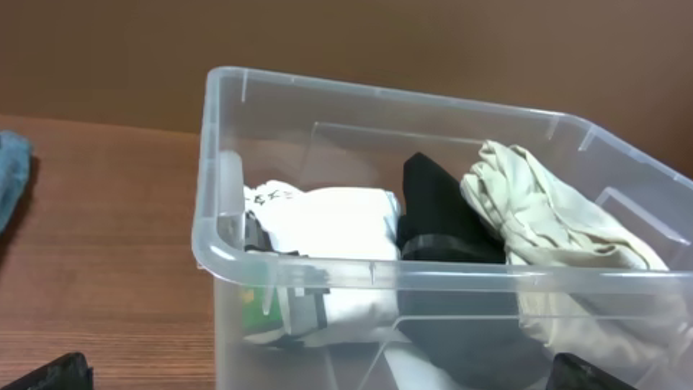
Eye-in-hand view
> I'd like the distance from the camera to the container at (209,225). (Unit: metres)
0.194m
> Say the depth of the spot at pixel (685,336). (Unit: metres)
0.288m
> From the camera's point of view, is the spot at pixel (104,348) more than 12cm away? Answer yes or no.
yes
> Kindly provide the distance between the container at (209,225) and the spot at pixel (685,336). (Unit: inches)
11.4in
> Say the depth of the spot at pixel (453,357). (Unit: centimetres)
25.2cm
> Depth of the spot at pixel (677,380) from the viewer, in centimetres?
32.5cm
